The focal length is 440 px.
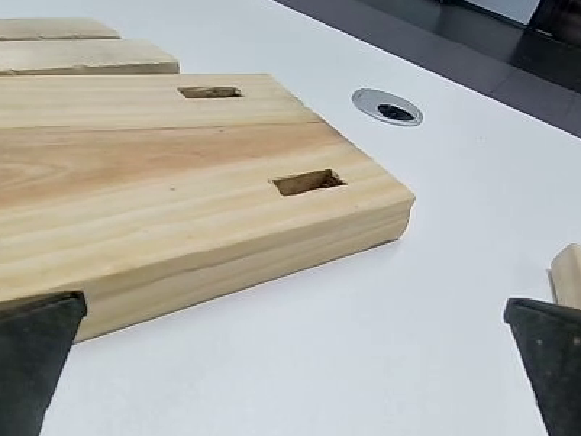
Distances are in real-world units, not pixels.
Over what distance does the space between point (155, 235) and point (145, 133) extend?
58mm

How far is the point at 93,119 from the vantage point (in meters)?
0.177

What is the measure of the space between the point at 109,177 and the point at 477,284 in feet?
0.483

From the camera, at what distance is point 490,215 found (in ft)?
0.728

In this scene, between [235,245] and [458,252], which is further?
[458,252]

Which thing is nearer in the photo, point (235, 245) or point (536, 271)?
point (235, 245)

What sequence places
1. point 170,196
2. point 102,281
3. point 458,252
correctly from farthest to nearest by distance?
1. point 458,252
2. point 170,196
3. point 102,281

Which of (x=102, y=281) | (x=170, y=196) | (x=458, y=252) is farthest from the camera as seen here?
(x=458, y=252)

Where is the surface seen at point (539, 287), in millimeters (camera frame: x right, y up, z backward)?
(109, -30, -187)

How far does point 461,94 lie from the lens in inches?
13.45

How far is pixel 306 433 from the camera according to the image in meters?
0.118

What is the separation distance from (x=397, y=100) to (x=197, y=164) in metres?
0.186

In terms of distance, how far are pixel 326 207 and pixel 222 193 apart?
38 millimetres

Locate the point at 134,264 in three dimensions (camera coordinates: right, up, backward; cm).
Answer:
(-4.4, -1.3, -12.5)

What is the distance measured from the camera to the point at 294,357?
13.7cm

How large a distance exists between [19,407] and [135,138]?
0.118 m

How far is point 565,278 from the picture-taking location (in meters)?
0.183

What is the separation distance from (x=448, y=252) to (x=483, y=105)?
0.187 meters

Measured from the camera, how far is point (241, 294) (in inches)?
5.93

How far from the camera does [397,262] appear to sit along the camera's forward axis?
0.180 m

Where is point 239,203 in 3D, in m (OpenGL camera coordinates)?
(-0.018, 0.005, -0.155)

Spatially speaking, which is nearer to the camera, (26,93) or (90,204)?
(90,204)

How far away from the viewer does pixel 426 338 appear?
153 mm
